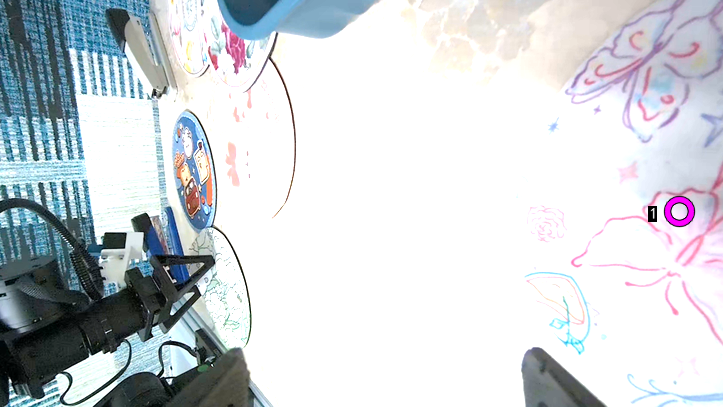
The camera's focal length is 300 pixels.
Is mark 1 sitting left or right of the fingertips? Right, that's it.
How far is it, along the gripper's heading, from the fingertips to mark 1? It's 5.0 cm.
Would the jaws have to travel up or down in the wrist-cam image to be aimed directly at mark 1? Should be up.
